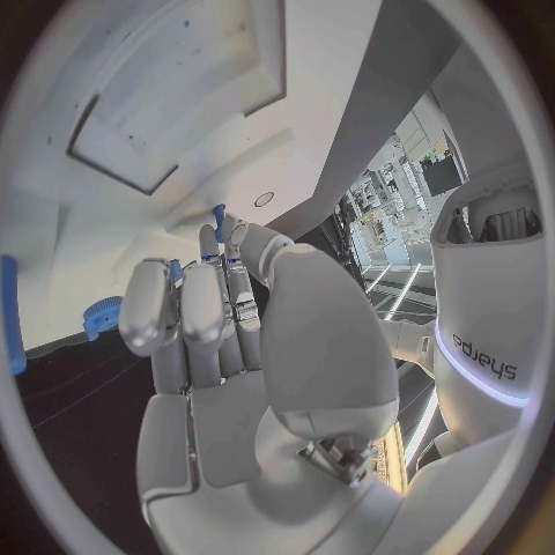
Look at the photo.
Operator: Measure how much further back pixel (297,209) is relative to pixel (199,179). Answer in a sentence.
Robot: Depth difference is 0.194 meters.
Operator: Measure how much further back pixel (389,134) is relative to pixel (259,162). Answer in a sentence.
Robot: Depth difference is 0.054 meters.
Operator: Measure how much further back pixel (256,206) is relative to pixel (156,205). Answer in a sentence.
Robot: Depth difference is 0.084 meters.
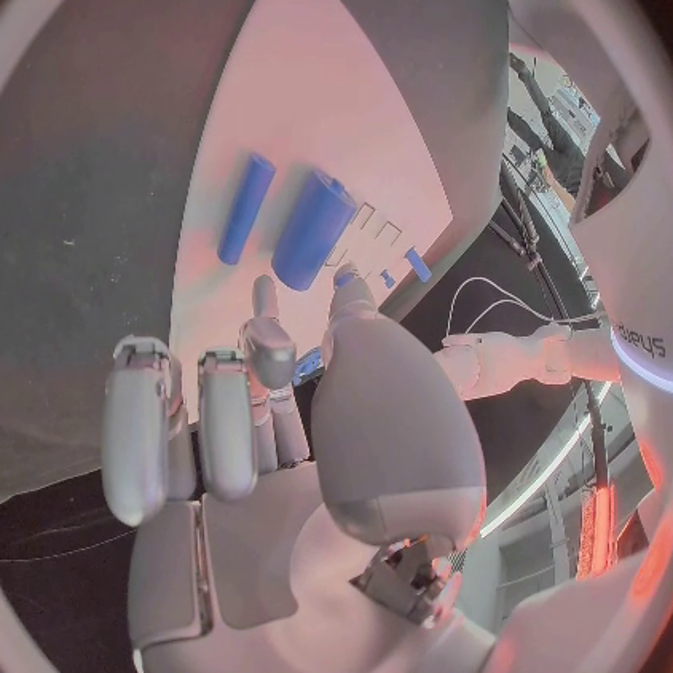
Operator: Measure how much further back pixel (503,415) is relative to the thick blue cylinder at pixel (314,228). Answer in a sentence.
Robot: Depth difference is 0.751 meters.
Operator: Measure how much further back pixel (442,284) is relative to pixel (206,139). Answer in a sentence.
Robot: Depth difference is 0.652 meters.
